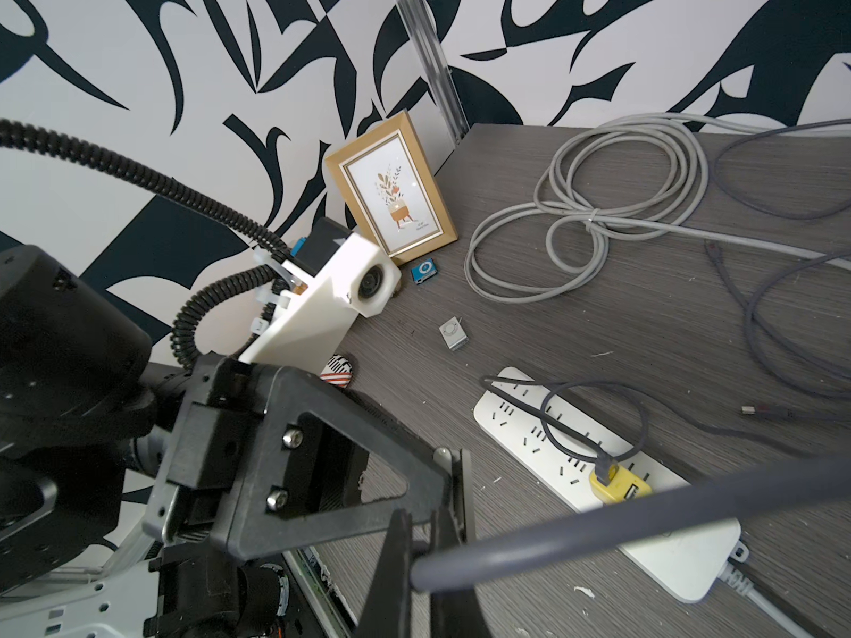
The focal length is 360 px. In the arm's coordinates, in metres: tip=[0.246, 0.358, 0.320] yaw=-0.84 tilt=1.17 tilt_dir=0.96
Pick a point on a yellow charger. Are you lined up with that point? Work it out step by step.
Yellow charger: at (617, 482)
Going straight down, the gripper lands at: (426, 526)
Offset right in the picture ≈ 0.046 m
Offset up in the picture ≈ 0.058 m
Picture right, in the arm's axes = (cos(yaw), sin(yaw)) = (cos(-0.84), sin(-0.84)) = (0.667, -0.745)
Picture up, in the arm's axes = (-sin(yaw), cos(yaw)) = (0.745, 0.667)
Move = offset right · picture right + offset up · picture up = 0.046 · (0.667, -0.745) + 0.058 · (0.745, 0.667) = (0.074, 0.004) m
New position = tip + move = (0.246, 0.358) + (0.074, 0.004) = (0.320, 0.362) m
Length of the move = √(0.074² + 0.004²) = 0.074 m
Lined up (within 0.02 m)? 0.074 ≥ 0.02, so no
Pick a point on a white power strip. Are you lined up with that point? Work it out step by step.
White power strip: at (534, 437)
Going straight down, the gripper lands at: (426, 526)
Offset right in the picture ≈ -0.018 m (measured parallel to the ground, though from here the point appears right of the landing spot)
Offset up in the picture ≈ 0.116 m
Picture right, in the arm's axes = (cos(yaw), sin(yaw)) = (cos(-0.84), sin(-0.84)) = (0.667, -0.745)
Picture up, in the arm's axes = (-sin(yaw), cos(yaw)) = (0.745, 0.667)
Move = offset right · picture right + offset up · picture up = -0.018 · (0.667, -0.745) + 0.116 · (0.745, 0.667) = (0.074, 0.091) m
New position = tip + move = (0.246, 0.358) + (0.074, 0.091) = (0.320, 0.449) m
Length of the move = √(0.074² + 0.091²) = 0.117 m
Lined up (within 0.02 m)? 0.117 ≥ 0.02, so no
